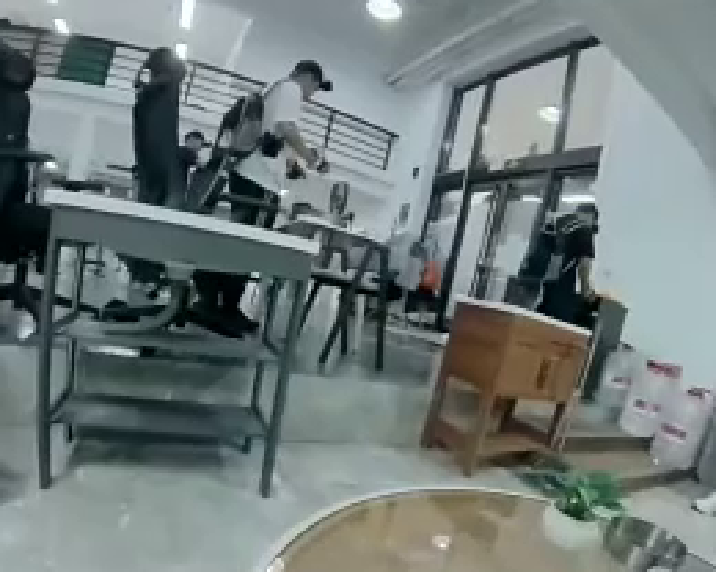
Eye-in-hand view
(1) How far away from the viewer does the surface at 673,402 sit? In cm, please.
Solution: The depth at the surface at 673,402 is 223 centimetres.
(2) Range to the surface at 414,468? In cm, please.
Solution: The z-distance from the camera to the surface at 414,468 is 160 centimetres.
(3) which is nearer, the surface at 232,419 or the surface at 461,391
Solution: Out of the surface at 232,419 and the surface at 461,391, closest to the camera is the surface at 232,419.
